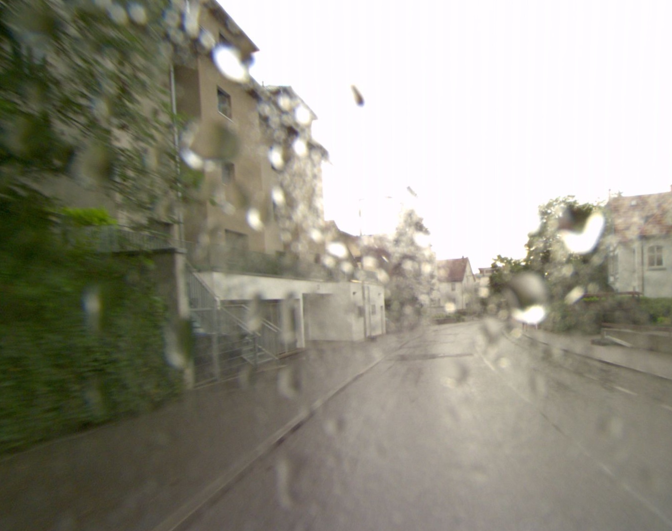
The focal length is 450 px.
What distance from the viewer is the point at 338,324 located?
25.9 metres

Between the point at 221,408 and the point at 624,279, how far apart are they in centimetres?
4326

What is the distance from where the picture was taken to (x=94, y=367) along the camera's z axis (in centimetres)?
660

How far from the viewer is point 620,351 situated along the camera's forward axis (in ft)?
48.4

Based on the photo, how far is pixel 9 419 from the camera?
5412 millimetres

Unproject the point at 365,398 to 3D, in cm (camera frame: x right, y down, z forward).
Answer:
(67, 276, 915)

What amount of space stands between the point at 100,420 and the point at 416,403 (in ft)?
16.4

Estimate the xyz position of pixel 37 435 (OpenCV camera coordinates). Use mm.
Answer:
(-3326, 1980, 5654)

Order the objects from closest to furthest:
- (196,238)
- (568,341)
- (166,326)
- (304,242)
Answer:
(166,326) < (196,238) < (568,341) < (304,242)

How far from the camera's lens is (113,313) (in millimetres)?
7774

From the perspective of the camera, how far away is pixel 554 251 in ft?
165

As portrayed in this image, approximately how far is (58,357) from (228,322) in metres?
5.39

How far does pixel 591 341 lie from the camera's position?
66.9 ft

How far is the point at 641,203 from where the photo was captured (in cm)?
4162

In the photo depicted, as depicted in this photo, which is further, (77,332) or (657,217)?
(657,217)

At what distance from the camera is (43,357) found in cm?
602

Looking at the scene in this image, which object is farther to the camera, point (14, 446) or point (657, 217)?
point (657, 217)

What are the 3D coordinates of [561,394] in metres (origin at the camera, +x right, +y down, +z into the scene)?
(4.57, 2.58, 8.29)

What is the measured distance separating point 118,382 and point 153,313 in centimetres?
159

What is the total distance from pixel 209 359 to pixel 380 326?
2300 centimetres

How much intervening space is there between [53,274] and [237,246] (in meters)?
12.1

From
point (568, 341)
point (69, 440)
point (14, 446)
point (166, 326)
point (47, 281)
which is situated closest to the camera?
point (14, 446)

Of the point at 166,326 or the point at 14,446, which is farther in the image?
the point at 166,326
